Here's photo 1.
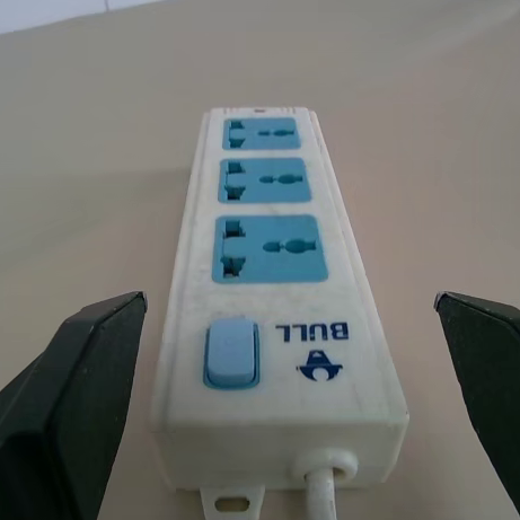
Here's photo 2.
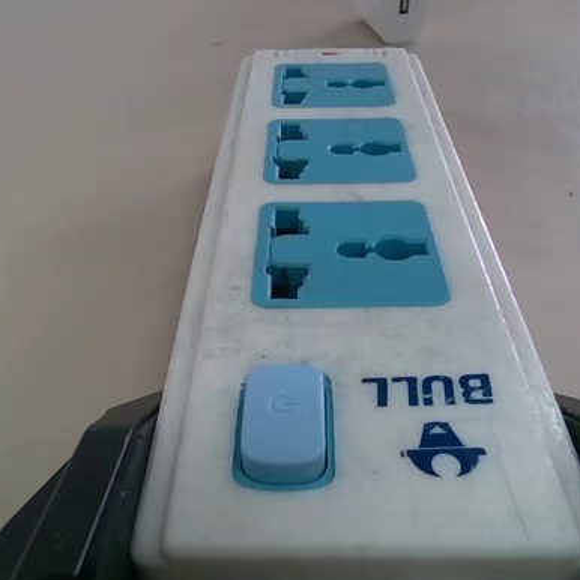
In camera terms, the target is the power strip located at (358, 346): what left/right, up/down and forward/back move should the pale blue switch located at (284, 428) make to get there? 1.1 centimeters to the right, 1.1 centimeters up and 1.4 centimeters forward
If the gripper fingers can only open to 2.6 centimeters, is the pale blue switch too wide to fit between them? nope
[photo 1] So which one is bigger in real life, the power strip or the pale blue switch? the power strip
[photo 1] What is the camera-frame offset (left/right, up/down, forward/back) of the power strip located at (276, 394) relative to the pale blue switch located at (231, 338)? 1.0 centimeters to the right, 1.1 centimeters down and 0.9 centimeters back
